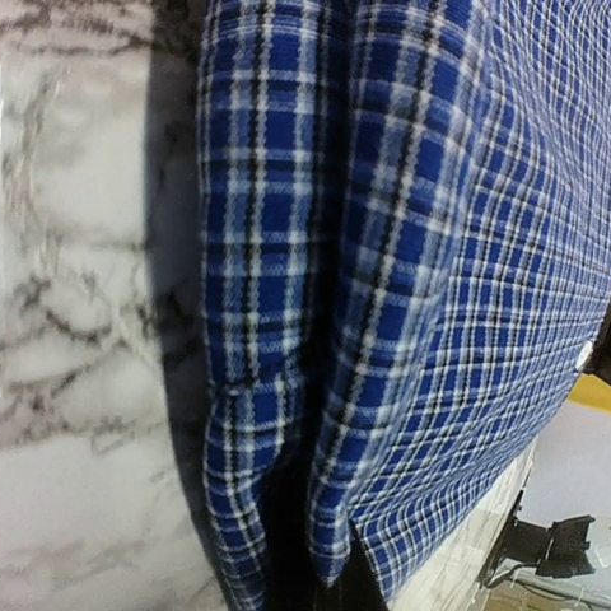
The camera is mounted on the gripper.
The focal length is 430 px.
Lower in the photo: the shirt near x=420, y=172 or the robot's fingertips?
The robot's fingertips.
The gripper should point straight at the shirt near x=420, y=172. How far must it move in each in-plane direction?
1.0cm right and 8.2cm up.
